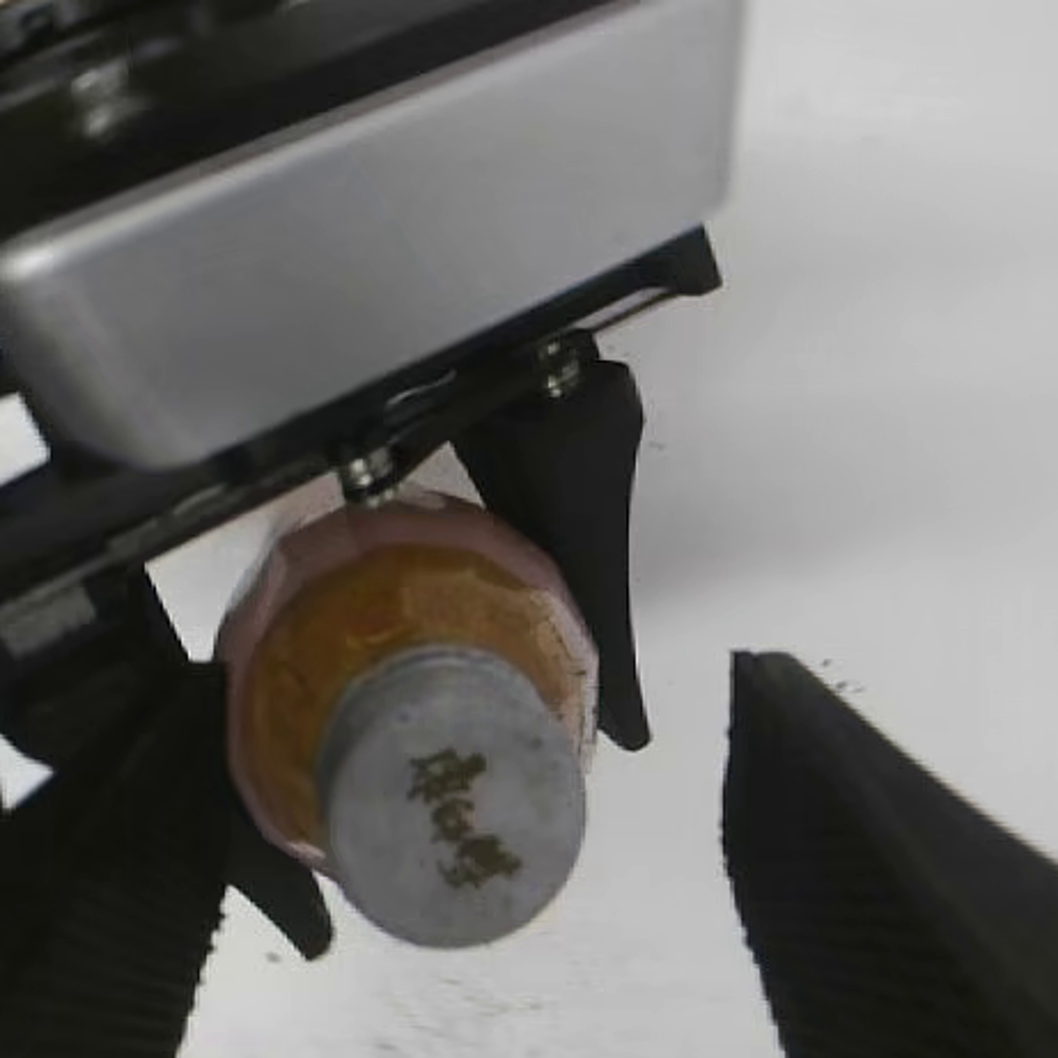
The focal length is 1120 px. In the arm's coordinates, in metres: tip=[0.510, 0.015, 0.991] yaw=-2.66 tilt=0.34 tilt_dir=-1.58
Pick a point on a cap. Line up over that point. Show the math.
Cap: at (453, 795)
Spot straight below the gripper: (488, 745)
Gap right in the image ≈ -0.005 m
Gap up in the image ≈ -0.003 m
Image right, in the arm's axes = (cos(yaw), sin(yaw)) = (cos(-2.66), sin(-2.66)) = (-0.886, -0.463)
Image up, in the arm's axes = (-sin(yaw), cos(yaw)) = (0.463, -0.886)
Move = gap right * image right + gap up * image up = -0.005 * (-0.886, -0.463) + (-0.003) * (0.463, -0.886) = (0.003, 0.005) m
Goal = tip + move = (0.510, 0.015) + (0.003, 0.005) = (0.513, 0.020) m
Distance to move = sqrt(0.003^2 + 0.005^2) = 0.006 m
Lined up to begin with (within 0.02 m)? 0.006 < 0.02, so yes
